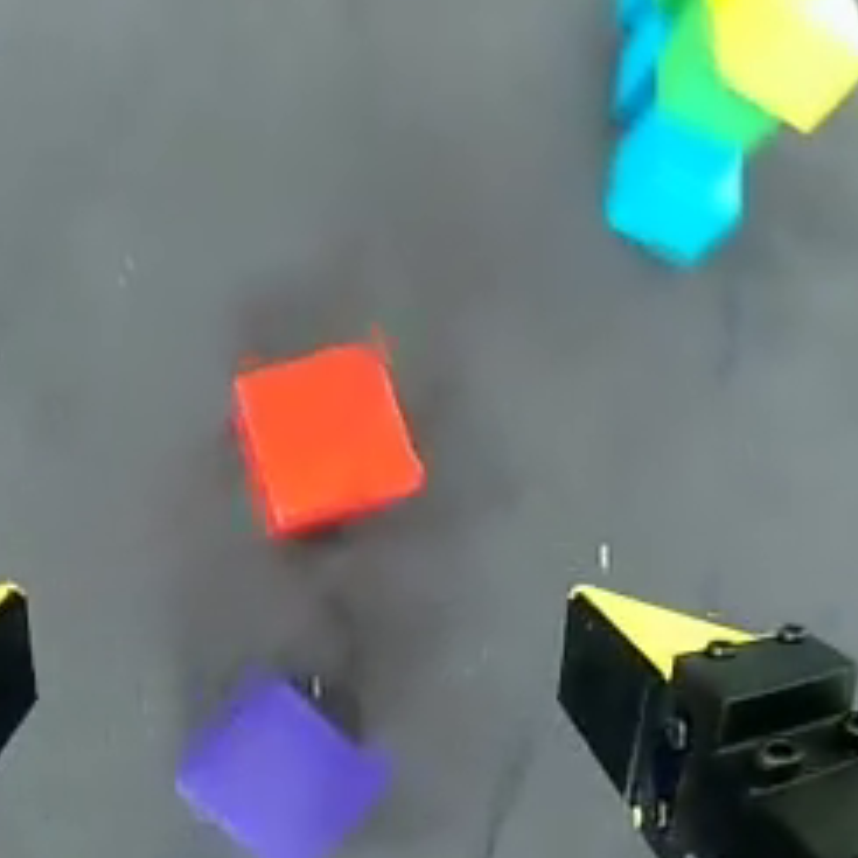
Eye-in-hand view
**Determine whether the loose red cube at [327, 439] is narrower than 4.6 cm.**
yes

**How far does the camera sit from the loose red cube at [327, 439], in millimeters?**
146

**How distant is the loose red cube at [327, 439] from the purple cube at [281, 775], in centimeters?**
7

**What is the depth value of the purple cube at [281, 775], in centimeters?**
12

